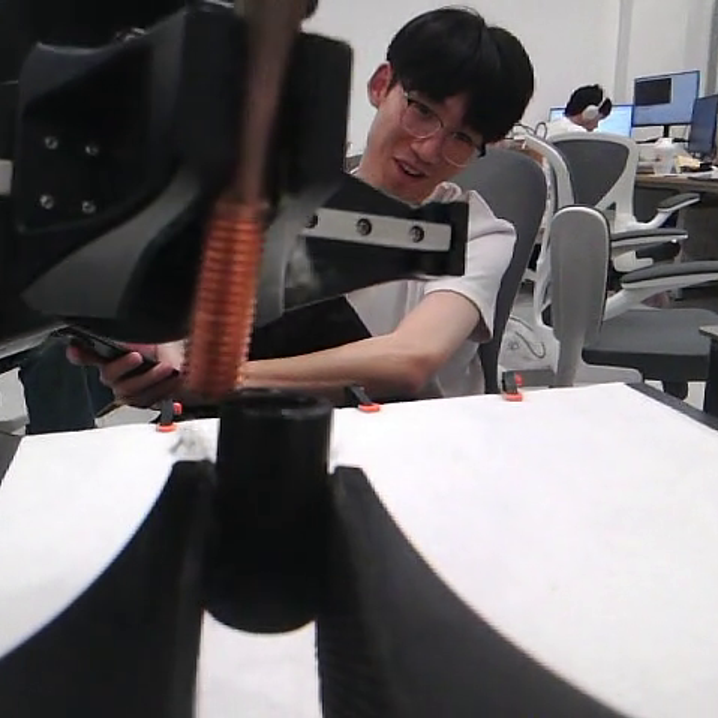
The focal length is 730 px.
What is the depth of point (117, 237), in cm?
12.7
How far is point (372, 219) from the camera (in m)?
0.17
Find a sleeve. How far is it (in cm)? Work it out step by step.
Pixel: (260, 510)
Edge pixels: (258, 633), (282, 394)
Span in the image = √((282 − 258)² + (633 − 394)²) = 240 px
Physical span ≈ 3.3 cm
Depth = focal length × physical span ÷ span in the image = 730 × 3.3 ÷ 240 = 10.0 cm
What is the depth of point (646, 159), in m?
3.35
